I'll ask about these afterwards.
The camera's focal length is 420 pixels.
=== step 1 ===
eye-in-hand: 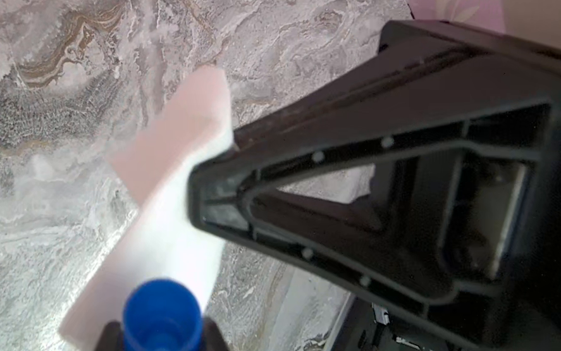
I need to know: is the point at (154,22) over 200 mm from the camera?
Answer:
Yes.
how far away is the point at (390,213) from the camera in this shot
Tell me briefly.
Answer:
Approximately 136 mm.
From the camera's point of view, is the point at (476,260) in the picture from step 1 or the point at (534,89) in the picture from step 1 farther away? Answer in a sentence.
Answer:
I think the point at (476,260) in the picture from step 1.
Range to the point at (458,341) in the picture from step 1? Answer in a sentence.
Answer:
I'd estimate 129 mm.
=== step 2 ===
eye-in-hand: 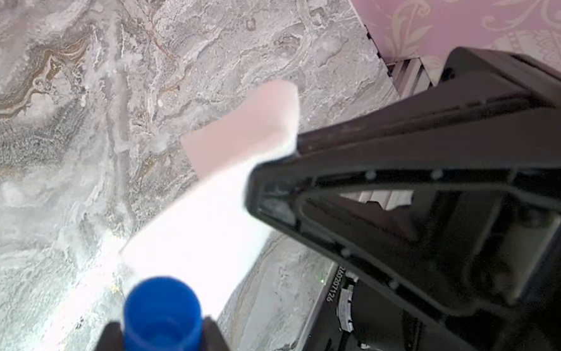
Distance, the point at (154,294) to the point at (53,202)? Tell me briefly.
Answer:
roughly 198 mm
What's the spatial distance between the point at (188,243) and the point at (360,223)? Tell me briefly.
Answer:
About 53 mm apart.
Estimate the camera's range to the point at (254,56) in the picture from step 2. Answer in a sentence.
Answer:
Its depth is about 389 mm.
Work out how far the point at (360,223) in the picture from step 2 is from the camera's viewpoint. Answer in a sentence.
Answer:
The depth is 145 mm.
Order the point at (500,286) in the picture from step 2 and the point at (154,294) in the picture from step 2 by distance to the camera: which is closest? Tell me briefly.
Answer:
Closer: the point at (154,294) in the picture from step 2
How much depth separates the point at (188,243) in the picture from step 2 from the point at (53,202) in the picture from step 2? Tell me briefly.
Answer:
Around 123 mm, I think.
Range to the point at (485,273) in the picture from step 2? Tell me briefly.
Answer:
Depth: 143 mm.
